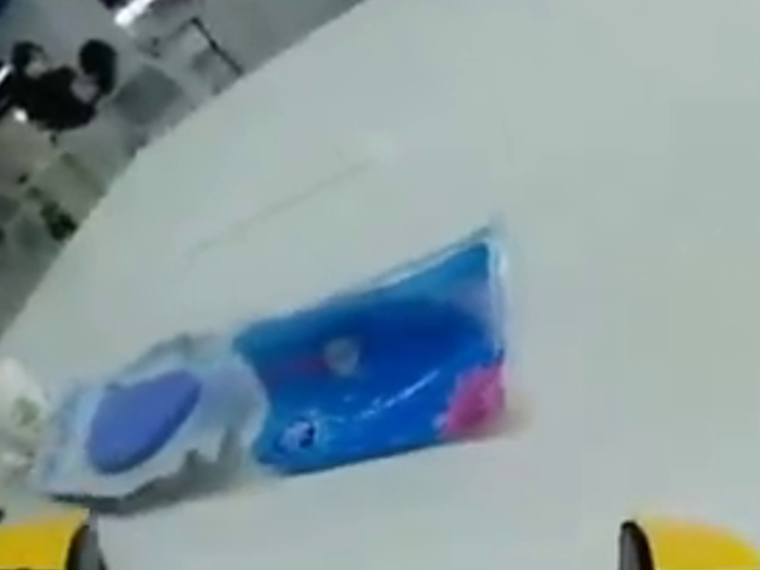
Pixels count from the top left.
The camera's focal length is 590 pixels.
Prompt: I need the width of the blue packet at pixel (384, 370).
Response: 0.073 m.

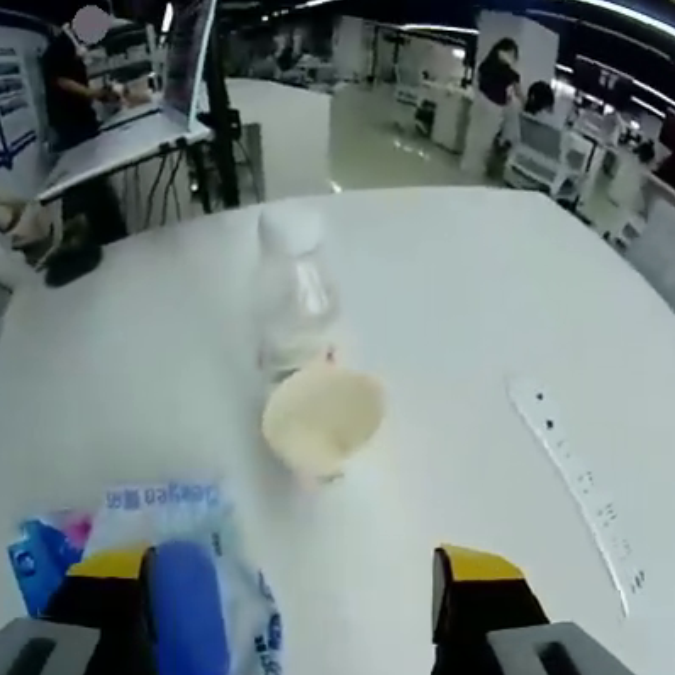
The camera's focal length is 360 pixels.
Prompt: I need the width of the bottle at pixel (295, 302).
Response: 0.046 m.

